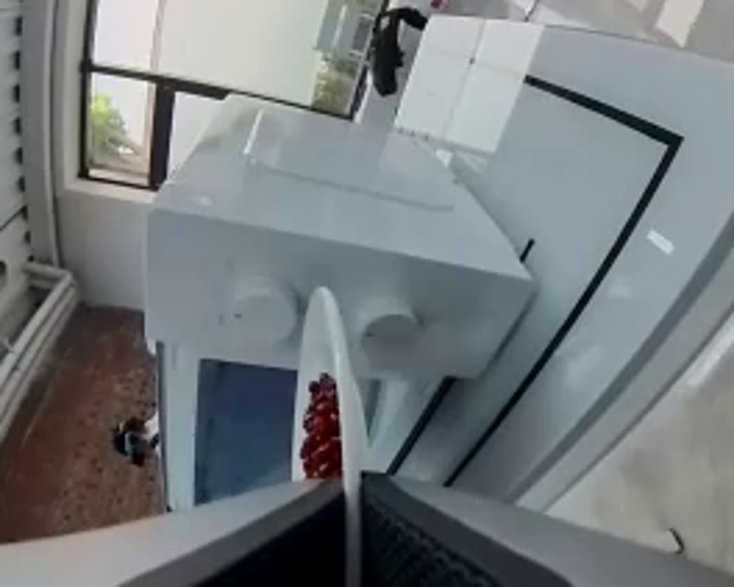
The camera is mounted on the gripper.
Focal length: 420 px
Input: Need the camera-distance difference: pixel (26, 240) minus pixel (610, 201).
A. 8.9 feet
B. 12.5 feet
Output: A
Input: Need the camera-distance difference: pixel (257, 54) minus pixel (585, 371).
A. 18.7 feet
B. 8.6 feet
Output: B
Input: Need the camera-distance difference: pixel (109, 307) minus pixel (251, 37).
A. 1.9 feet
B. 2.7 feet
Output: B
